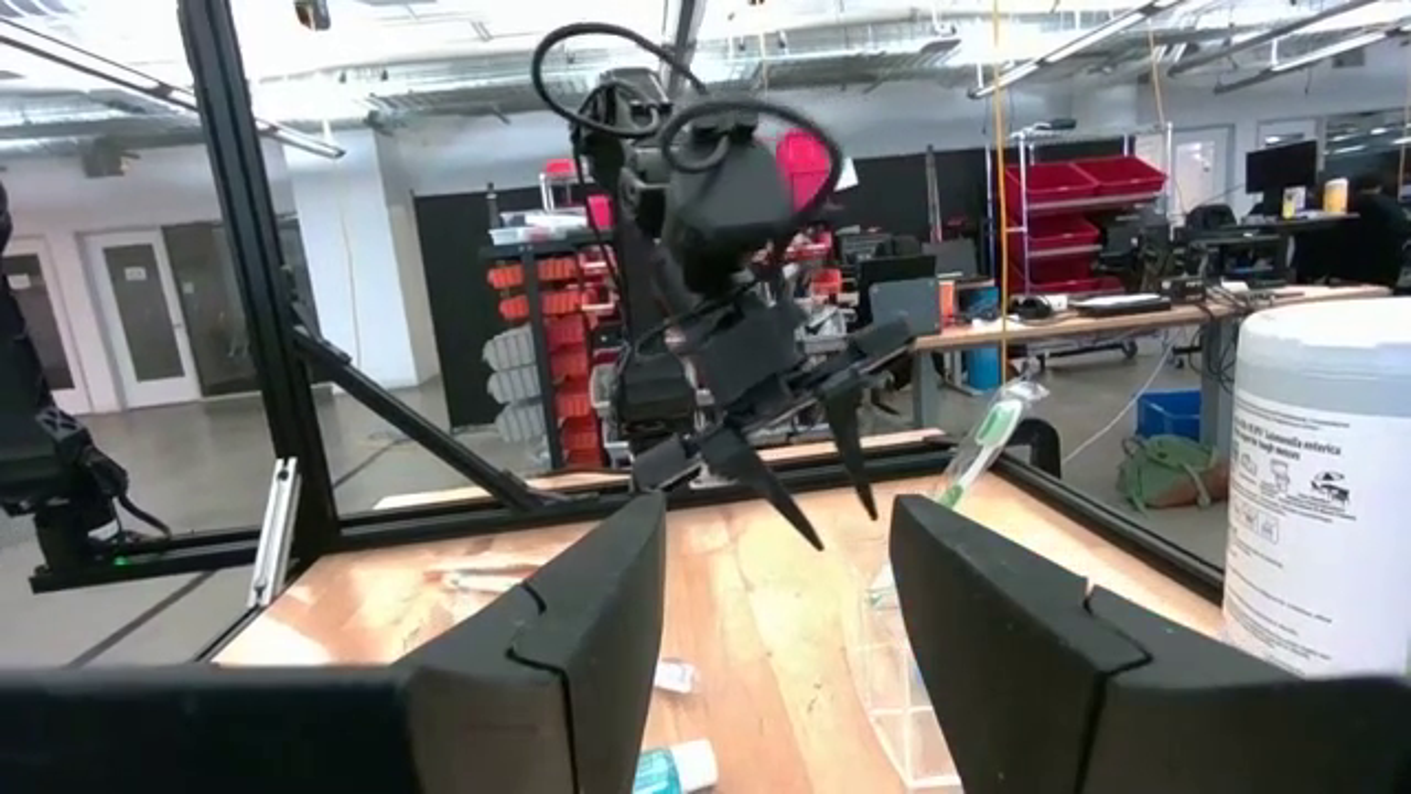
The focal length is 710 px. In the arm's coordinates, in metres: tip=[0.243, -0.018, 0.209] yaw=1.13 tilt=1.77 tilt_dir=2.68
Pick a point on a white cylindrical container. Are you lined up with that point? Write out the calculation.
White cylindrical container: at (1319, 455)
Spot straight below the gripper: below the image
Gap right in the image ≈ 0.216 m
Gap up in the image ≈ 0.155 m
Image right, in the arm's axes = (cos(yaw), sin(yaw)) = (cos(1.13), sin(1.13)) = (0.427, 0.904)
Image up, in the arm's axes = (-sin(yaw), cos(yaw)) = (-0.904, 0.427)
Move = gap right · image right + gap up · image up = 0.216 · (0.427, 0.904) + 0.155 · (-0.904, 0.427) = (-0.048, 0.261) m
Goal = tip + move = (0.243, -0.018) + (-0.048, 0.261) = (0.195, 0.243) m
Length of the move = √((-0.048)² + 0.261²) = 0.265 m
Lined up (within 0.02 m)? 0.265 ≥ 0.02, so no
